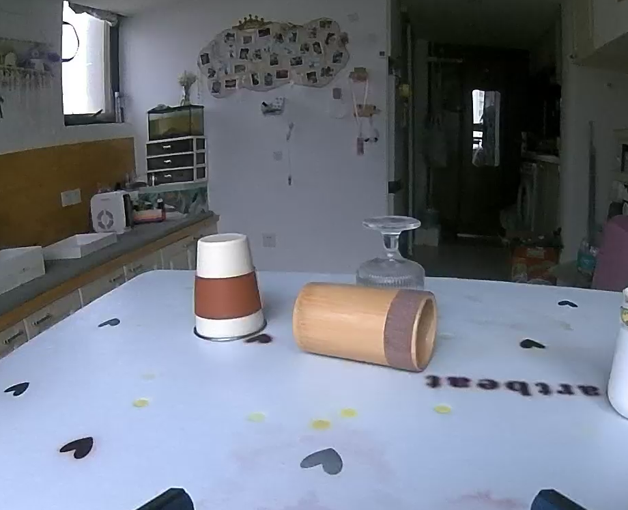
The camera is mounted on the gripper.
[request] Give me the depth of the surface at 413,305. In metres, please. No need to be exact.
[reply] Looks like 0.40 metres.
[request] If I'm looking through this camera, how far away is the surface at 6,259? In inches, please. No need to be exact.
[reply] Estimated at 67 inches.
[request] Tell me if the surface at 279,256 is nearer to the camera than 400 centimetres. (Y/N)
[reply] Y.
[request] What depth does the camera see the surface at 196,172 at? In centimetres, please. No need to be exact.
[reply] Roughly 291 centimetres from the viewpoint.
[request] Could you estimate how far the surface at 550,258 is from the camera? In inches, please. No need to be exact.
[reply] It's about 106 inches away.
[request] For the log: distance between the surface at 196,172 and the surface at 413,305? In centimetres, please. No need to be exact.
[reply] About 267 centimetres.
